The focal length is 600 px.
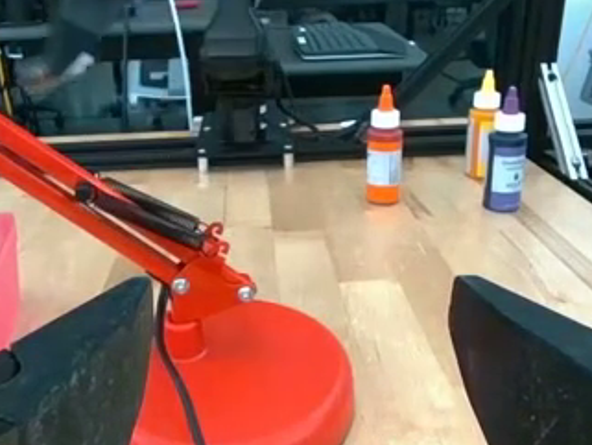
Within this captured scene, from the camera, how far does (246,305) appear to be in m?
0.391

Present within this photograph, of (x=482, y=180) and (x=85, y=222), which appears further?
(x=482, y=180)

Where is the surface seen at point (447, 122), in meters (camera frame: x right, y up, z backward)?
(0.211, 0.141, -0.851)

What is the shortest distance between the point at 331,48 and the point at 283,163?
0.534 meters

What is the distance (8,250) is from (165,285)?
152 mm

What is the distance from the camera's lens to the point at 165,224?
11.86 inches

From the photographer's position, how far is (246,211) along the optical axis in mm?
622

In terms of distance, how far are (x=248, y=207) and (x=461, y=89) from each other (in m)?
0.395

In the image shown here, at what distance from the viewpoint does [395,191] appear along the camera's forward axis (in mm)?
638

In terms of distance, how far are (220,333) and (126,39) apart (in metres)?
1.009

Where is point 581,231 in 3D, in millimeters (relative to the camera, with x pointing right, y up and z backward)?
(264, -8, -573)

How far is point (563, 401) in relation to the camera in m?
0.077

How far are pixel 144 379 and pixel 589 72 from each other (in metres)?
3.631

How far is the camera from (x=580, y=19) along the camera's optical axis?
3.152 m

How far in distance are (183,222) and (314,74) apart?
2.732 feet

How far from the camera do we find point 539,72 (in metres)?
0.751

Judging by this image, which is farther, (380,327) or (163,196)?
(163,196)

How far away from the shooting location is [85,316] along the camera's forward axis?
0.084 metres

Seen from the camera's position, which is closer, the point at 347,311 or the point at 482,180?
the point at 347,311

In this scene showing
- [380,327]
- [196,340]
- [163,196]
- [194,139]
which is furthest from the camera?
[194,139]

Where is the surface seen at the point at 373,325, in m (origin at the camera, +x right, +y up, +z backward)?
(0.054, -0.072, -0.430)

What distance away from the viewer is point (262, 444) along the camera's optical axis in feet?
0.947

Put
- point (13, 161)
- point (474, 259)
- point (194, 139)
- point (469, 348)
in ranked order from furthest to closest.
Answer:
point (194, 139) > point (474, 259) > point (13, 161) > point (469, 348)
